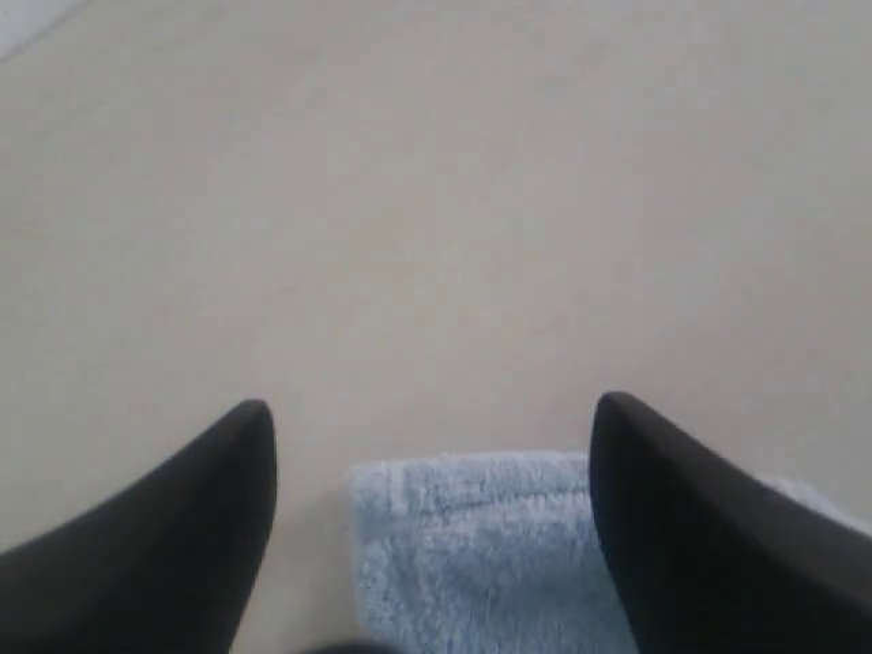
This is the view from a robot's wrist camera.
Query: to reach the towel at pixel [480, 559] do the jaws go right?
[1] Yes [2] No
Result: 1
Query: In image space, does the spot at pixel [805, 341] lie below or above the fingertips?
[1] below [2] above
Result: 2
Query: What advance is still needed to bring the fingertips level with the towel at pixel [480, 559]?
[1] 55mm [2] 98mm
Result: 1
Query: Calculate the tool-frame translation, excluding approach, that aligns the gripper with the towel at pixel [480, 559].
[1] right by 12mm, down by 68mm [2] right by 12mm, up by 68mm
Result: 1
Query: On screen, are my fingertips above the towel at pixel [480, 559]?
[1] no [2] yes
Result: 2
